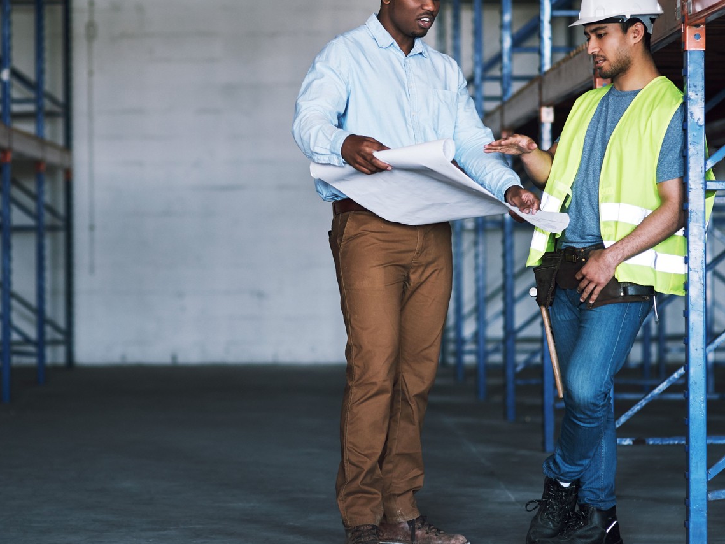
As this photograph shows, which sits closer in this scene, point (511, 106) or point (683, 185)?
point (683, 185)

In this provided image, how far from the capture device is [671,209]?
13.2 ft

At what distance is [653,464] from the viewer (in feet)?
21.9

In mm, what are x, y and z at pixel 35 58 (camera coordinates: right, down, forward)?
(-3600, -2353, 12676)

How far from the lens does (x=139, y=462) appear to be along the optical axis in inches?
272

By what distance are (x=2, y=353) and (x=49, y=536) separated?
18.8ft

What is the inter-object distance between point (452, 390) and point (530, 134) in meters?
2.96

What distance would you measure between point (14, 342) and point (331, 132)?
10625 millimetres

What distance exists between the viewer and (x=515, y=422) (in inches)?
339

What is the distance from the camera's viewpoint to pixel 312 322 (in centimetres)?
1394

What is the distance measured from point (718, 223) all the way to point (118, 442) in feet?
24.5

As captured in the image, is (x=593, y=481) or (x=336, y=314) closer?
(x=593, y=481)

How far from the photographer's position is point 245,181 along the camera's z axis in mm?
13998

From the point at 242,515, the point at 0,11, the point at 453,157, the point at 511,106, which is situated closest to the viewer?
the point at 453,157

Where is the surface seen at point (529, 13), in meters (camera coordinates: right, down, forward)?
(2.02, -3.13, 14.00)

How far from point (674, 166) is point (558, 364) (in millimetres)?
835

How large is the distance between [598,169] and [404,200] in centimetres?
73

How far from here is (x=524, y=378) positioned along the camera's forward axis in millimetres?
12336

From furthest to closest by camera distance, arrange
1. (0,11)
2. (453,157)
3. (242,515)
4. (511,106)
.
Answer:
(0,11)
(511,106)
(242,515)
(453,157)

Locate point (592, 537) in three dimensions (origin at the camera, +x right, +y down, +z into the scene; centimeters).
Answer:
(83, 95, 424)

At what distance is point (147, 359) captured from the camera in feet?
45.8

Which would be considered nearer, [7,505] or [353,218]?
[353,218]

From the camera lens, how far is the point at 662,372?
11.7 m
